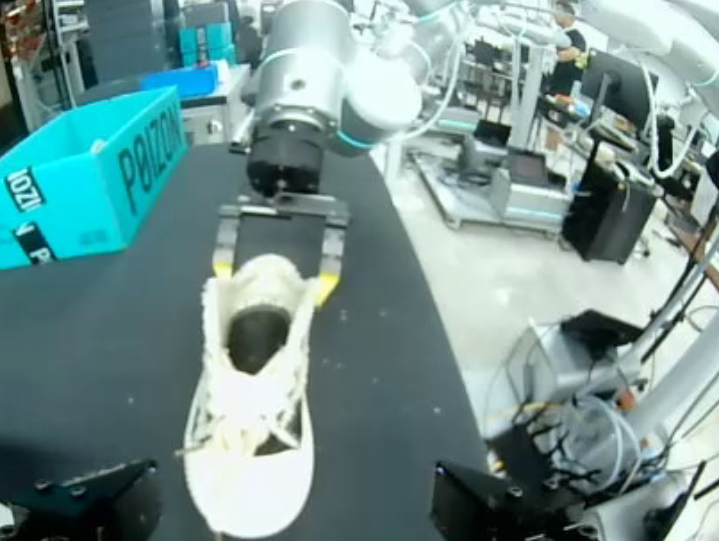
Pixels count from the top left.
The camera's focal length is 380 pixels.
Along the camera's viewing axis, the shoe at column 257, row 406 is 0.227 meters out.
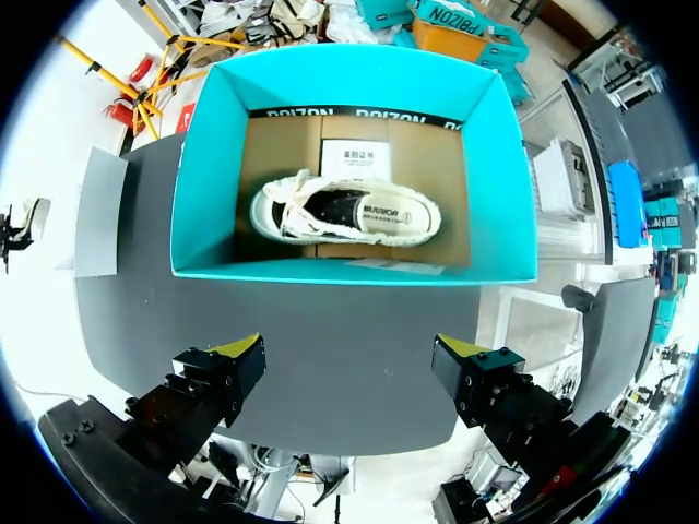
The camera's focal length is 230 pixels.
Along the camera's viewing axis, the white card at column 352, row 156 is 0.346 meters out.
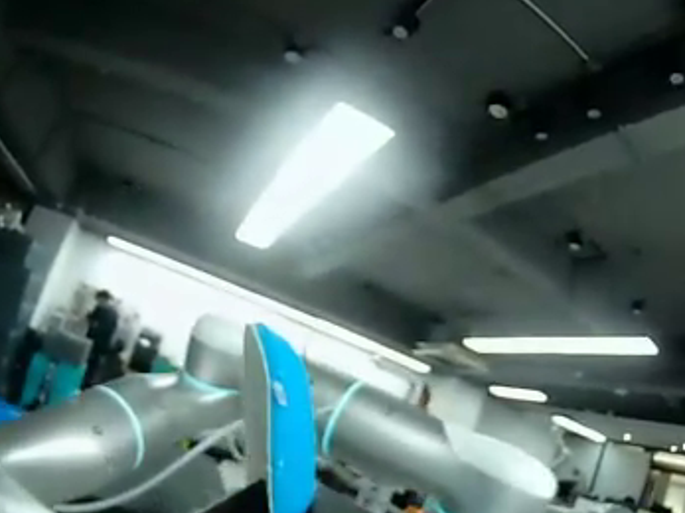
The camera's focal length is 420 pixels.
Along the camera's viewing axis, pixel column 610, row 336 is 3.100 meters out.
